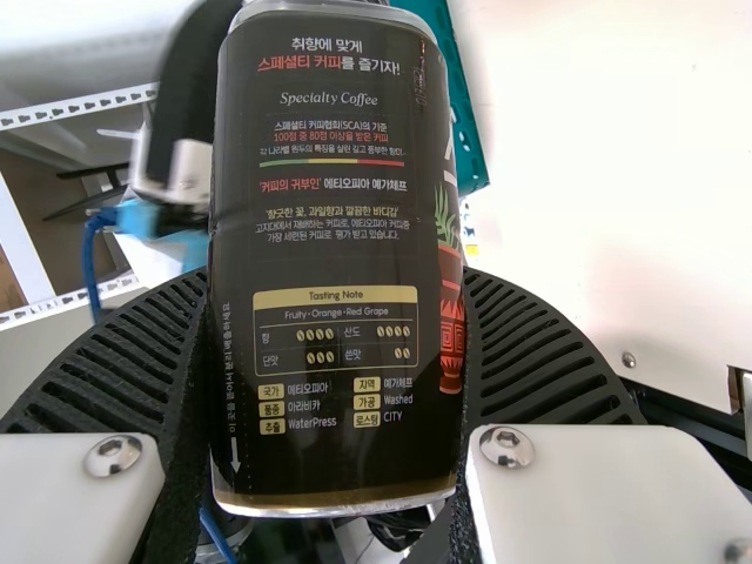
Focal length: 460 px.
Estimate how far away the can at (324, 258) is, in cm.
9.7
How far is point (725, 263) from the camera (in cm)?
30.0
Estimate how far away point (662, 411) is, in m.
0.399
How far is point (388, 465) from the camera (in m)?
0.088
